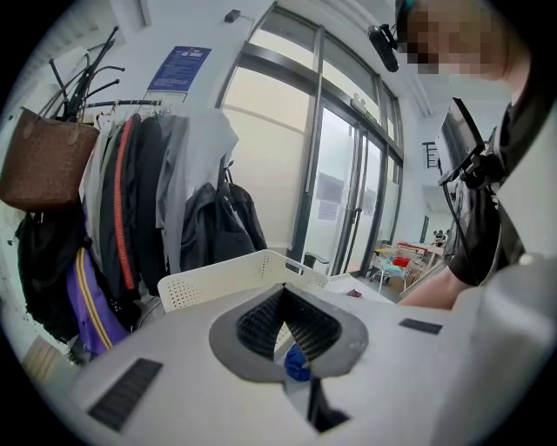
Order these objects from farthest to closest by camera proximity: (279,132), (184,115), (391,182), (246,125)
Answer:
(391,182) → (279,132) → (246,125) → (184,115)

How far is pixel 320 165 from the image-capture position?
4.425ft

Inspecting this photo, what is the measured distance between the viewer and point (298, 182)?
128.8cm

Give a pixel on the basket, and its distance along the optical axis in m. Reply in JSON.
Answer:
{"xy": [221, 280], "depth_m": 0.331}

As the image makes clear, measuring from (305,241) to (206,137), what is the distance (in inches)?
51.23

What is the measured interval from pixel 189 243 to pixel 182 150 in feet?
1.157

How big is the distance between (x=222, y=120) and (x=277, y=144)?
69.5 cm

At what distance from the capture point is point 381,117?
174.7 centimetres

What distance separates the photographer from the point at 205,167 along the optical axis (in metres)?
0.537

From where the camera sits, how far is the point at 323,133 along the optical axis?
4.256ft

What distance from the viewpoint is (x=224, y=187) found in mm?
510

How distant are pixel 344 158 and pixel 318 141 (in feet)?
1.604

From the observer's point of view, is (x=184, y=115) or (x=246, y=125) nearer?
(x=184, y=115)

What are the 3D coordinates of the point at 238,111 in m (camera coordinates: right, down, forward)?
(-0.381, -0.967, 0.935)

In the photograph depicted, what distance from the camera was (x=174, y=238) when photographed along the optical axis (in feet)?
1.252

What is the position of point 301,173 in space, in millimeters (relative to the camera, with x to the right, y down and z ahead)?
(209, -470, 1283)

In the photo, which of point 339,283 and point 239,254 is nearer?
point 239,254

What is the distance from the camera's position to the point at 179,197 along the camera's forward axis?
15.18 inches
